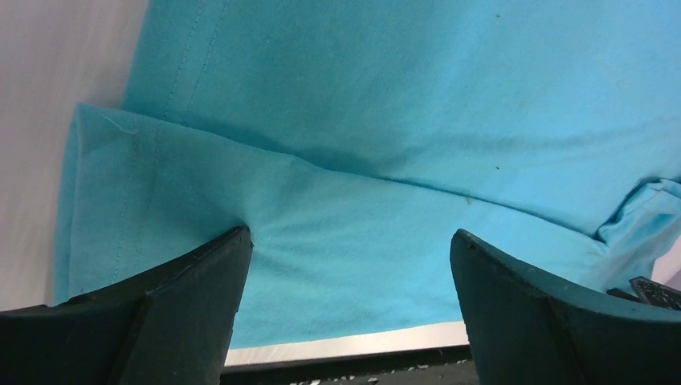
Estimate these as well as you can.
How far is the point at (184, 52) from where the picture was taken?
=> 10.3 cm
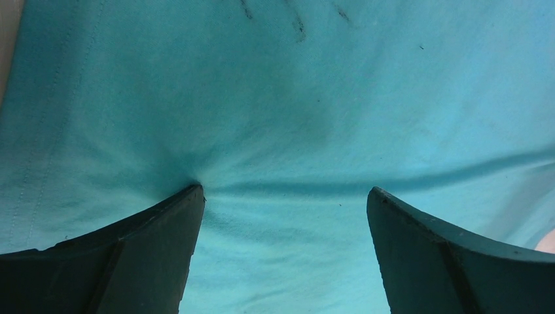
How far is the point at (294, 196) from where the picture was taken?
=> 17.9 cm
